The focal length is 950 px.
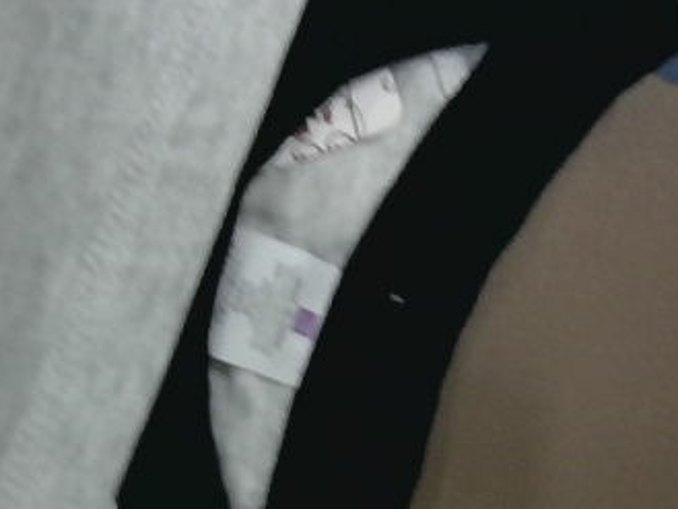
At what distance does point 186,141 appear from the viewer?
0.184 meters

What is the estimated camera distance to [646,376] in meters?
0.208

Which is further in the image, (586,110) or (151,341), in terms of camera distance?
(586,110)

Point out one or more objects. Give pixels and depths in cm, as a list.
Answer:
- small label (277, 308): 18.8 cm
- collar (349, 367): 19.0 cm

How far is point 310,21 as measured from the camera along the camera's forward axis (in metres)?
0.196

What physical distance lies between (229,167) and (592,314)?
84 millimetres

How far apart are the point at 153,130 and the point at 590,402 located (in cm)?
10.7

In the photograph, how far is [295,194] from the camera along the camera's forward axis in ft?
0.631

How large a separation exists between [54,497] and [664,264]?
13.8 cm

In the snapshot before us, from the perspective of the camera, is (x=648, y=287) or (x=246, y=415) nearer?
(x=246, y=415)

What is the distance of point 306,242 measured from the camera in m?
0.192

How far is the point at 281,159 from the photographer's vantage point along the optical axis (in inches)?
7.58

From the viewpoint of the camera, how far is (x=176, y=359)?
0.592ft

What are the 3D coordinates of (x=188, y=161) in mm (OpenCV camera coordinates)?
(-29, -18, 184)

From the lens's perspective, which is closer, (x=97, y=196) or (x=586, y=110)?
(x=97, y=196)

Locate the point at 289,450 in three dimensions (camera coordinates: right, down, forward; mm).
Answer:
(-10, 39, 185)

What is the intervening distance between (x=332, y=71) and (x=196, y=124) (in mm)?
31

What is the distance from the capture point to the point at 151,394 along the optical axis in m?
0.177
